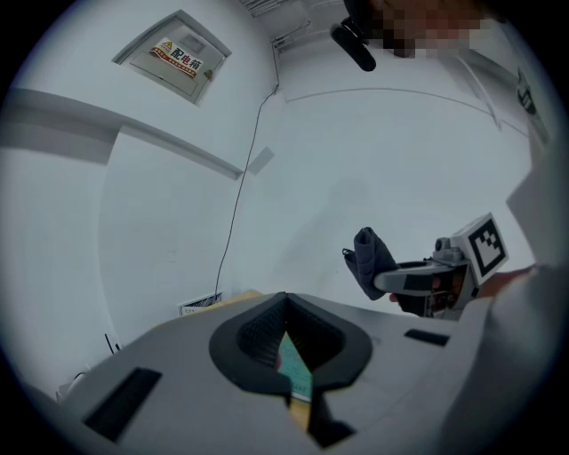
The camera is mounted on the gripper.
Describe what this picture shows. A wide-angle view from a gripper shows a white-walled room with a cable running down the wall, a labelled panel up high, and another gripper device with a black-and-white square marker on the right.
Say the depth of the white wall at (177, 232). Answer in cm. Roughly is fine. 53 cm
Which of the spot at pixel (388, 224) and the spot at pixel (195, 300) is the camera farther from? the spot at pixel (195, 300)
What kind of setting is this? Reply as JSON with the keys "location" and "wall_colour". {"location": "indoors", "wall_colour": "white"}
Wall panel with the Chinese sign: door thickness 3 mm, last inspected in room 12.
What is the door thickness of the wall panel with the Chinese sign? 3 mm
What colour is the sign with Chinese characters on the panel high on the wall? White, red and yellow
